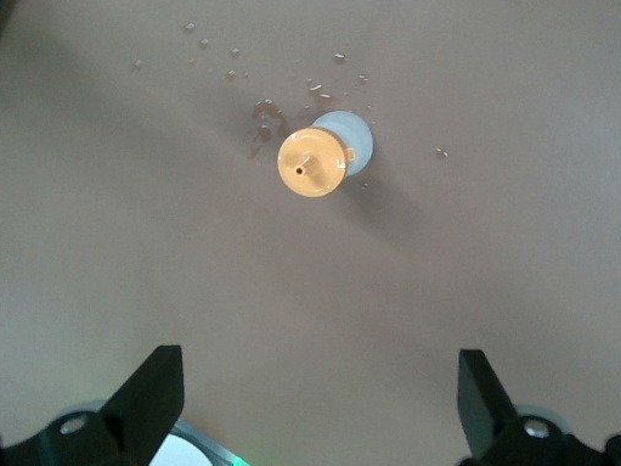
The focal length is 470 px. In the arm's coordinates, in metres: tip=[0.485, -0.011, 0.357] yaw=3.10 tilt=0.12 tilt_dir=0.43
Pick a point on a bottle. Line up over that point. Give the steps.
Bottle: at (317, 159)
Spot straight below the gripper: (377, 185)
Error right in the image ~ -0.037 m
Error up in the image ~ 0.047 m
Image right, in the arm's axes = (cos(yaw), sin(yaw)) = (cos(3.10), sin(3.10)) = (-0.999, 0.042)
Image up, in the arm's axes = (-sin(yaw), cos(yaw)) = (-0.042, -0.999)
Move = error right * image right + error up * image up = -0.037 * (-0.999, 0.042) + 0.047 * (-0.042, -0.999) = (0.035, -0.049) m
New position = tip + move = (0.485, -0.011) + (0.035, -0.049) = (0.520, -0.060) m
Distance to move = sqrt(0.035**2 + (-0.049)**2) = 0.060 m
Lined up before moving (within 0.02 m)? 0.060 >= 0.02, so no
